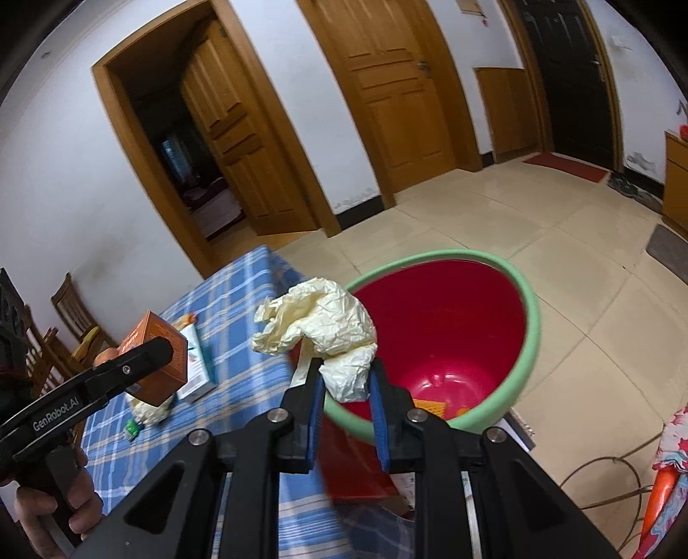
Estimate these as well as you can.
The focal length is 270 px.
(1) Work out how far the spot at pixel <462, 110> is from the camera's viewpoint. Give it in meters. Leave out the unit.
Solution: 1.50
(2) Please report the distance between the lens and the bin at <531, 327>. Give it in meters. Leave out the unit.
Solution: 0.18
(3) How far is the spot at pixel <560, 276> from where the picture was taken (meters)? Leave out the unit.
Solution: 0.80
(4) Is the spot at pixel <368, 81> nearer the camera than the crumpled cream paper wad at <323, 327>, or is it the reverse?
Solution: crumpled cream paper wad at <323, 327>
(5) From the camera, how far is the spot at pixel <324, 185> (meters)? Leave out the unit.
Solution: 1.55
(6) Check: the spot at pixel <394, 186> nearer than 1 metre to camera?
Solution: No.
(7) At what distance from the camera does the spot at pixel <232, 398> appear (meters)? Leave out the unit.
Solution: 0.24
(8) Looking at this photo, what's the depth of the spot at pixel <186, 238> (meters)? Leave out the unit.
Solution: 1.43
